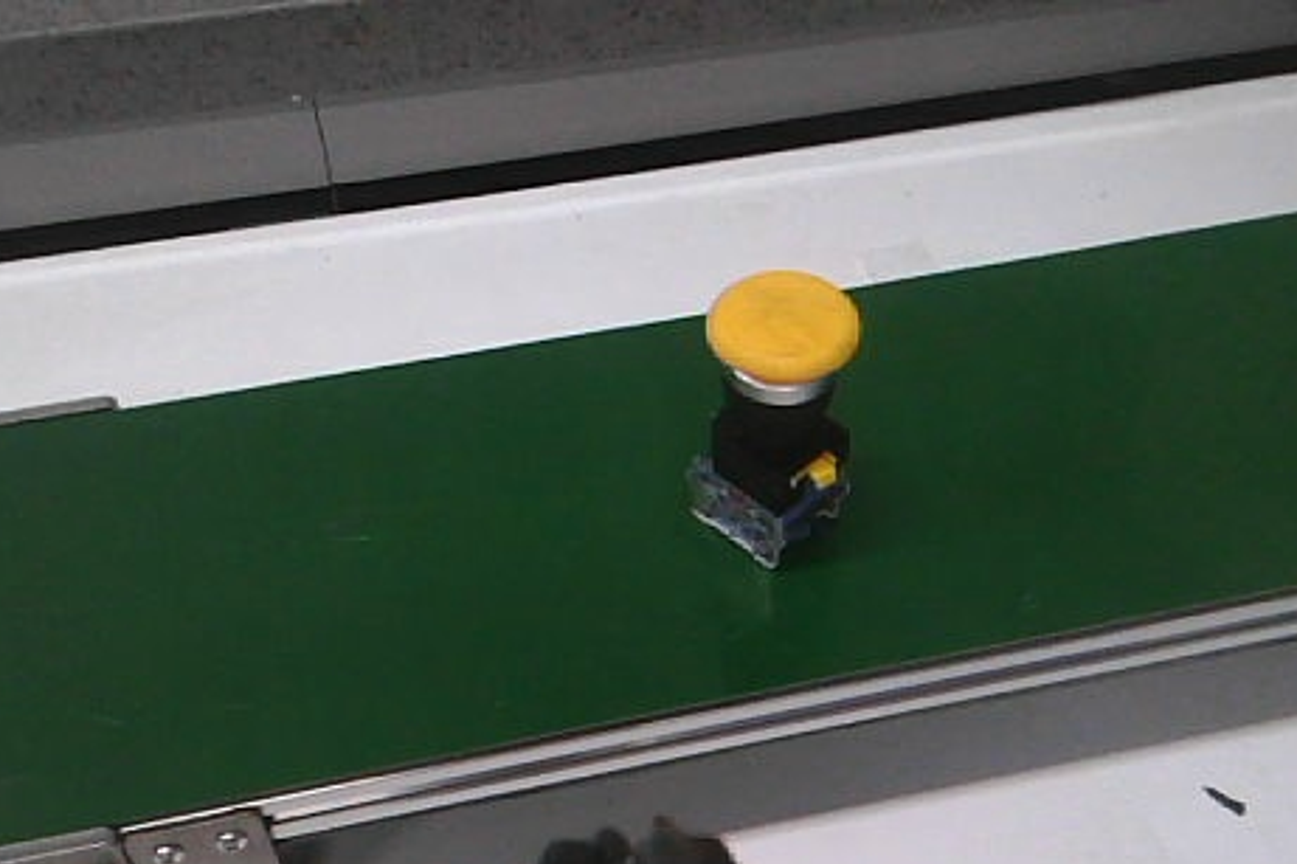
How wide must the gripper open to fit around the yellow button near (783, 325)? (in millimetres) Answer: 37 millimetres
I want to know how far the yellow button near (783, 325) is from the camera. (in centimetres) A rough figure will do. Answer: 34 centimetres or so.
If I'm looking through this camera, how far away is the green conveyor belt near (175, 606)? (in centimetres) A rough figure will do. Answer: About 38 centimetres.
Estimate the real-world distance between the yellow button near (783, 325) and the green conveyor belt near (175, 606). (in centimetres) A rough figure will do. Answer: I'd say 18 centimetres.
